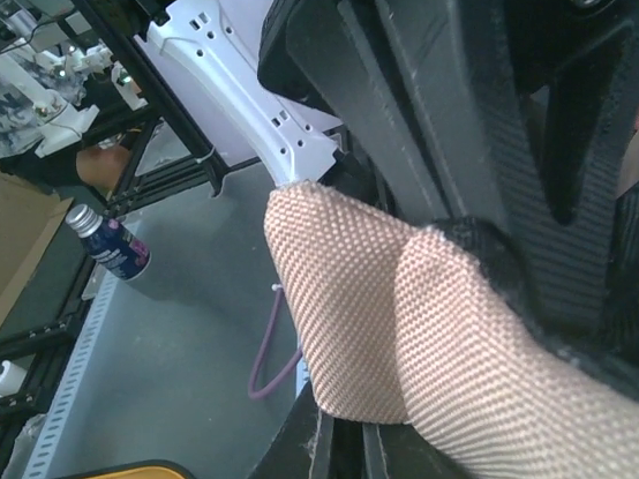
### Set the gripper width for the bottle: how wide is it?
0.067 m

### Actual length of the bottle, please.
0.140 m

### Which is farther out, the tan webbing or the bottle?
the bottle

